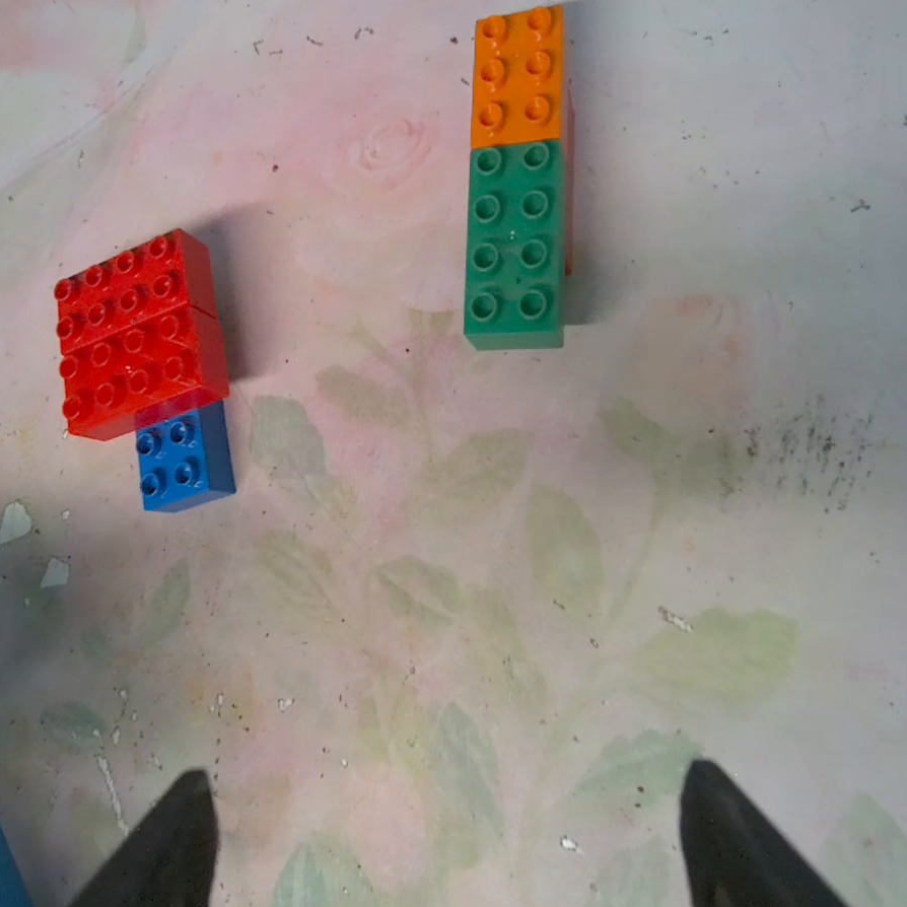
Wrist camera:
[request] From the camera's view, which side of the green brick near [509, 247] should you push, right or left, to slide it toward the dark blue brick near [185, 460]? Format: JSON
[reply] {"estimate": "right"}
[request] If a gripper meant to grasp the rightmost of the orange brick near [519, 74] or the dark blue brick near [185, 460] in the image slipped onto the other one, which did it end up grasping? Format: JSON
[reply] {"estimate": "the dark blue brick"}
